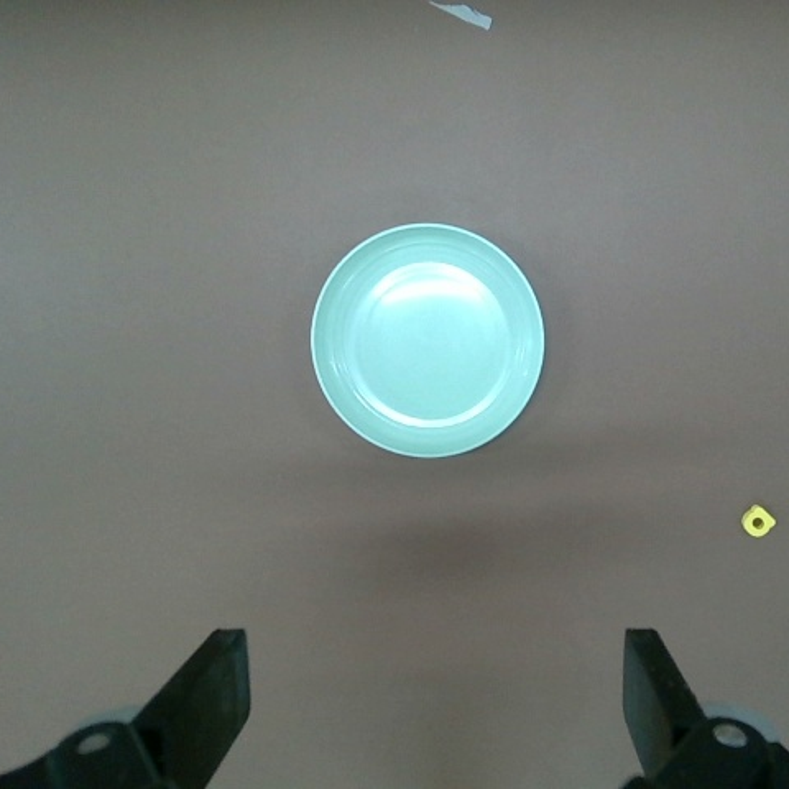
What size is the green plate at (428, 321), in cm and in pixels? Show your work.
Actual size ≈ 19.8 cm
Opposite edges: (427, 224), (427, 456)
Size in pixels = 456 − 224 = 232 px
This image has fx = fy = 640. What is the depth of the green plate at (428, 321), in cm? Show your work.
Depth = focal length × actual size / size in pixels = 640 × 19.8 / 232 = 54.6 cm
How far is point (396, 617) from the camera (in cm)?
59.6
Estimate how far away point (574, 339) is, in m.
0.562
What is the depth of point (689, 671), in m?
0.603
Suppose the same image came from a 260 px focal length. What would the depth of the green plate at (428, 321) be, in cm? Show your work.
Depth = focal length × actual size / size in pixels = 260 × 19.8 / 232 = 22.2 cm
